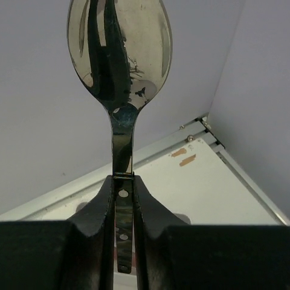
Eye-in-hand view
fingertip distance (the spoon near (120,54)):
8cm.
